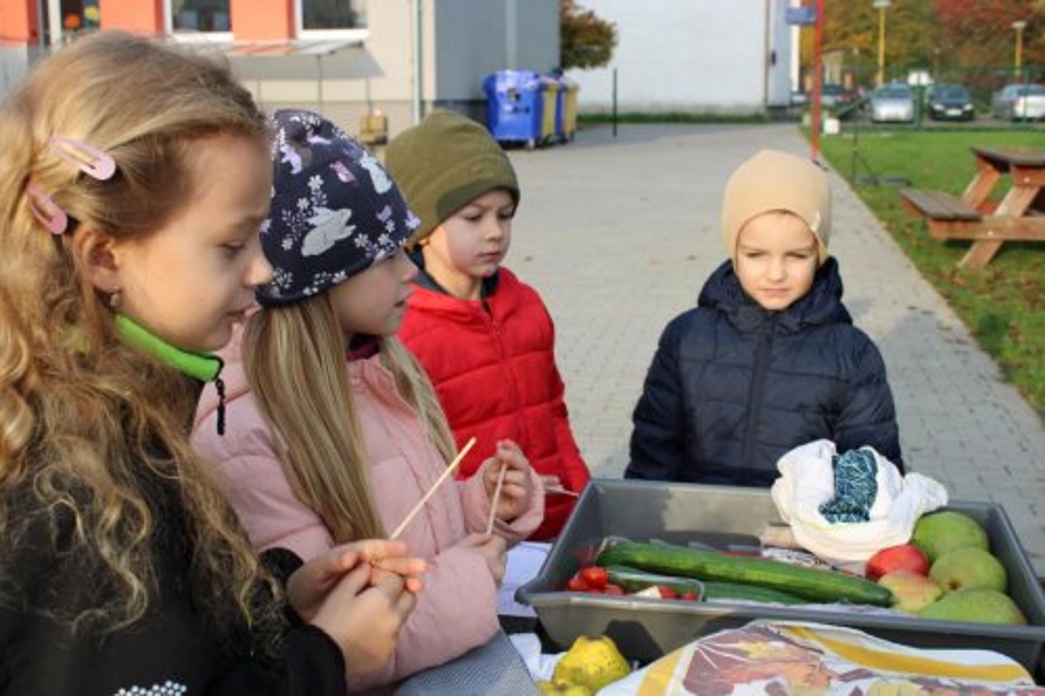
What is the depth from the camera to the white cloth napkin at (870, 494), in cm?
246.6
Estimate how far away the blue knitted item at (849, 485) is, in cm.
247.3
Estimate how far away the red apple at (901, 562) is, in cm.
238.3
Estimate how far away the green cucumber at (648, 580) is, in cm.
221.9
